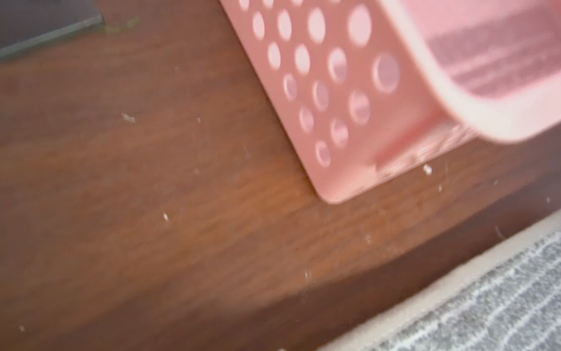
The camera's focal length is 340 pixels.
Compare the depth of pixel <307, 45> and pixel <203, 69>; which is closer to the camera? Answer: pixel <307, 45>
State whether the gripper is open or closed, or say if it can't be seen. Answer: Can't tell; no gripper visible.
does pixel <448, 346> exceed 250 mm in distance from the camera Answer: no
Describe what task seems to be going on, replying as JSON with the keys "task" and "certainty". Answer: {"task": "possibly tidying up or picking up debris from a wooden surface near a plastic container", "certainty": "low"}
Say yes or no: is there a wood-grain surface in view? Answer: Yes, there is.
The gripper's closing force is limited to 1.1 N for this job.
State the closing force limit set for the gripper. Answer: The gripper's closing force limit is 1.1 N.
Compute the depth of the pink basket seen at <465, 106> in camera coordinates. Answer: 77 mm
Quick one: depth of pixel <307, 140>? Answer: 137 mm
